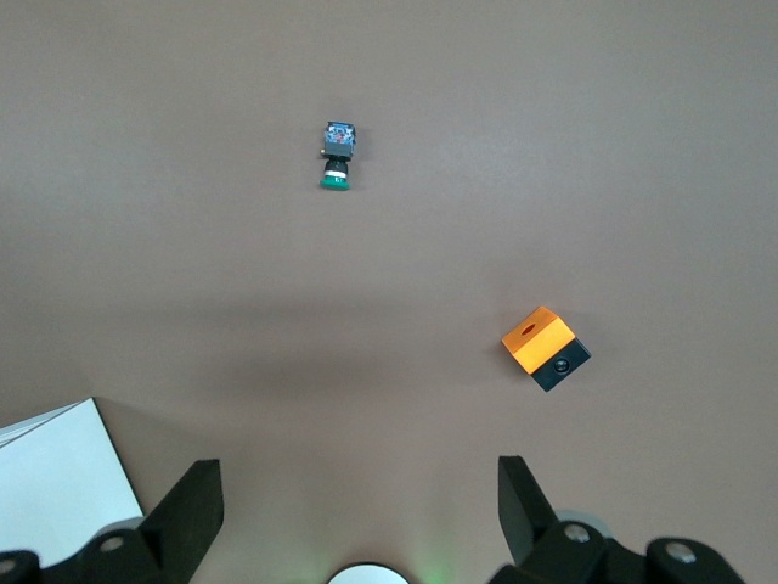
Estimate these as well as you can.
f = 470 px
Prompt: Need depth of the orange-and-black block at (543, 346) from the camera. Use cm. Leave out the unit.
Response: 56.3

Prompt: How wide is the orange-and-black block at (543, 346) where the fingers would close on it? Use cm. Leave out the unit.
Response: 7.1

